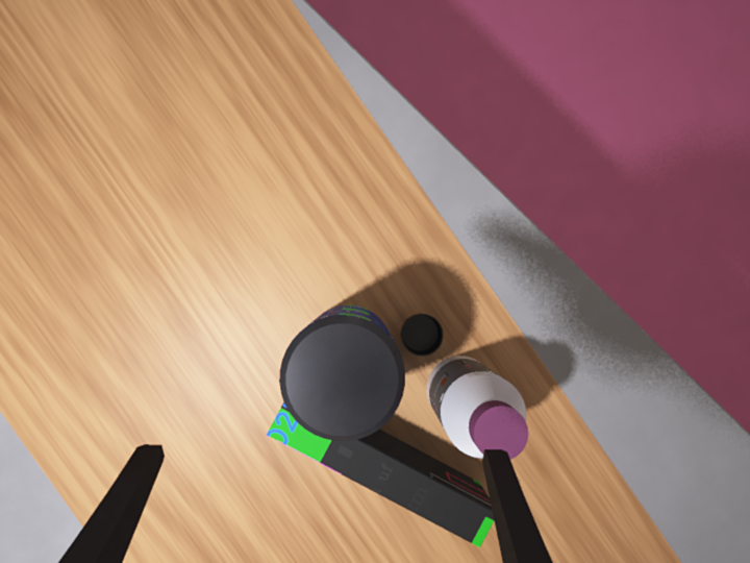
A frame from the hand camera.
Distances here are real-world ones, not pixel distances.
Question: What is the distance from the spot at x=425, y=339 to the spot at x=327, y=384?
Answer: 13 cm

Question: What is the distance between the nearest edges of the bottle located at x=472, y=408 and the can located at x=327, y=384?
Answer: 3 cm

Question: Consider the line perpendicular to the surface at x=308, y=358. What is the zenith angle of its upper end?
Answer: 0°

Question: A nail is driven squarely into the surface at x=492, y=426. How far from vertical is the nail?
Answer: 0°

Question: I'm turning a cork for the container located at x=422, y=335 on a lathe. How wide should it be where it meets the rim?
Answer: 3 cm

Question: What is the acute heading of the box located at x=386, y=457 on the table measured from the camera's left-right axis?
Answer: 28°

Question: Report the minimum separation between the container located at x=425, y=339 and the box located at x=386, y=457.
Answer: 6 cm

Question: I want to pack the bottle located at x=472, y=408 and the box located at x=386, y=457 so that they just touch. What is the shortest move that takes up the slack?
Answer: 3 cm

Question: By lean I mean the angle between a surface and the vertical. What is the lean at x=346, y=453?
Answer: 90°

